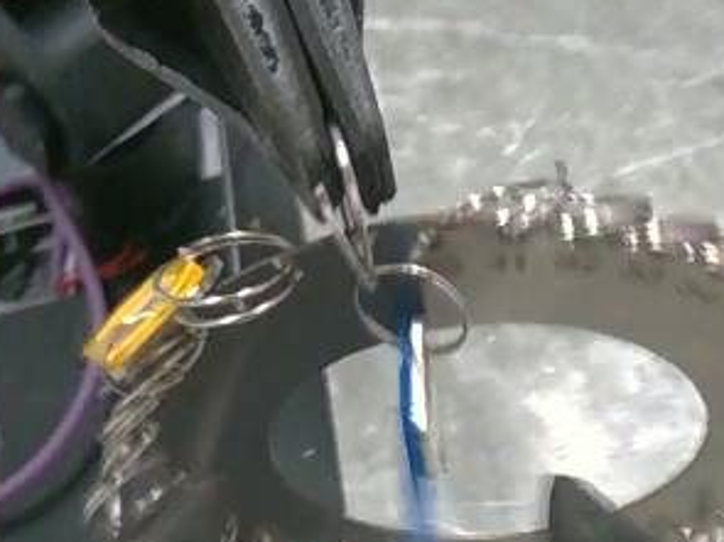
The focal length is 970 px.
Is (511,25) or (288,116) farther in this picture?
(511,25)

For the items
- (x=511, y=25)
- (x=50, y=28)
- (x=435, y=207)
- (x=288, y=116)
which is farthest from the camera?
(x=511, y=25)

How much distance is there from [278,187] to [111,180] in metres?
0.101

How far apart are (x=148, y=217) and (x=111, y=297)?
46mm

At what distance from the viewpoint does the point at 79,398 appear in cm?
46.2

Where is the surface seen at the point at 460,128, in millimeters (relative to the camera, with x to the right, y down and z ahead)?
(55, -79, 552)

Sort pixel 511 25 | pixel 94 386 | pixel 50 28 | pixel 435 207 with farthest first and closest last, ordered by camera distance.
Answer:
pixel 511 25 → pixel 435 207 → pixel 94 386 → pixel 50 28

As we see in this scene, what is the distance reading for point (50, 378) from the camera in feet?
1.567

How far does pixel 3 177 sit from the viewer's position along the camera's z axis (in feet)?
1.874

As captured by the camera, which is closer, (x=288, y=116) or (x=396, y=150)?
(x=288, y=116)

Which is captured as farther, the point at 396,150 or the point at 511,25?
the point at 511,25

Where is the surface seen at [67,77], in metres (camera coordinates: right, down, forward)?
(-0.121, -0.079, 0.414)

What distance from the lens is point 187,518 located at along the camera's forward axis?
0.407ft

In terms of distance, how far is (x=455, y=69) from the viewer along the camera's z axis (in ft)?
1.913

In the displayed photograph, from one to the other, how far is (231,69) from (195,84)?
15mm

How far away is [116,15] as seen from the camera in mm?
185

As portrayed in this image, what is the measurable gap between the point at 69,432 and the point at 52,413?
19 mm

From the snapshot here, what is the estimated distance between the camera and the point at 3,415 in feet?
1.541

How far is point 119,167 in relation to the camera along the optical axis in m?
0.476

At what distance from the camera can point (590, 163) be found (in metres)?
0.524

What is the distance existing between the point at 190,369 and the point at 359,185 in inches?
1.96

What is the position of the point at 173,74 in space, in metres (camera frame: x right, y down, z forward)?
(-0.033, -0.034, 0.175)

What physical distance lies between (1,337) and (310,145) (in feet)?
1.330
